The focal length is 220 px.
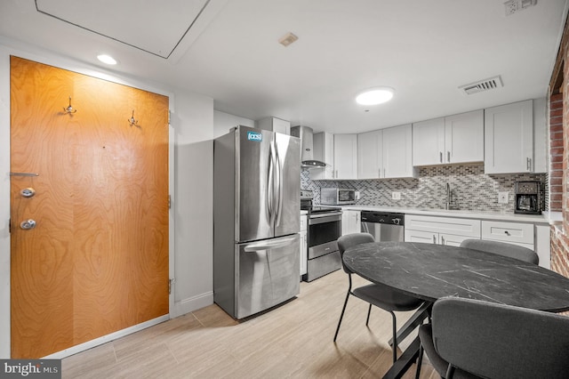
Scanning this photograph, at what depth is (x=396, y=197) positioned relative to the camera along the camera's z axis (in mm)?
4070

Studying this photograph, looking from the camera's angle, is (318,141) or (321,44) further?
(318,141)

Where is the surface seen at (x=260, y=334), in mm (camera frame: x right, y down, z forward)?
(-215, 1272, 1971)

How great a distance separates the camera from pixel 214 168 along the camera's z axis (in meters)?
2.54

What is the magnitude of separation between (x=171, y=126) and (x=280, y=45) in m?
1.35

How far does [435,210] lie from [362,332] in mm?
2418

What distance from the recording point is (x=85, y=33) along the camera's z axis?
1494mm

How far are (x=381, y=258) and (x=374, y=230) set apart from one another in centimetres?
231

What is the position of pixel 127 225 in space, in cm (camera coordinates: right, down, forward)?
(-141, 32, 201)

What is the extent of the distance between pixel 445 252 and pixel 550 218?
152cm

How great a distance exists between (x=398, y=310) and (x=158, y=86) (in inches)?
110

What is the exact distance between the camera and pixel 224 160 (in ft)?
7.72

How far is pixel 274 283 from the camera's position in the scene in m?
2.36

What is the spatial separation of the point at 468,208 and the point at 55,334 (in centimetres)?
483

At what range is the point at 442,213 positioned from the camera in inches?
121

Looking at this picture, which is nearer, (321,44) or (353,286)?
(321,44)

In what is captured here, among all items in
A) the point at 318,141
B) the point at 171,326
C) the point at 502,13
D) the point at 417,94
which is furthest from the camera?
the point at 318,141

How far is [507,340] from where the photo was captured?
714 mm

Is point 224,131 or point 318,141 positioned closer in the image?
point 224,131

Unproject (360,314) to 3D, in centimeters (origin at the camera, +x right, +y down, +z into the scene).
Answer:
(76, 125, 223)

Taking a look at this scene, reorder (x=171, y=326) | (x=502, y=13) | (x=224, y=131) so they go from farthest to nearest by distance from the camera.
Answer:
1. (x=224, y=131)
2. (x=171, y=326)
3. (x=502, y=13)

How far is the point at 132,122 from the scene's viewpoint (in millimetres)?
2043

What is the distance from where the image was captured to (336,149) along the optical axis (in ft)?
14.0
